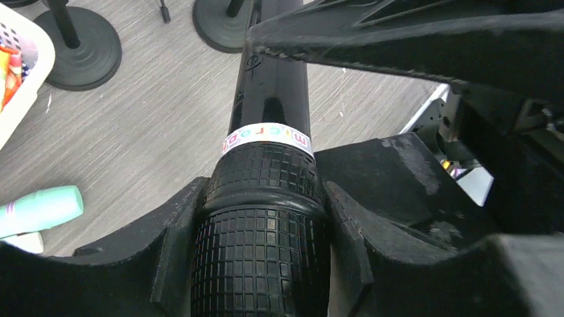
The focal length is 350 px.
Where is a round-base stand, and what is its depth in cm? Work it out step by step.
Location: (87, 64)
Opposite edges: (72, 7), (89, 89)
Apparent span = √((89 − 72)² + (89 − 7)²) = 84 px
True span ≈ 11.1 cm
Depth = focal length × true span / apparent span = 350 × 11.1 / 84 = 46.2 cm
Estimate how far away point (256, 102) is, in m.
0.134
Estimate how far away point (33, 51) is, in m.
0.361
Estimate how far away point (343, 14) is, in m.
0.122
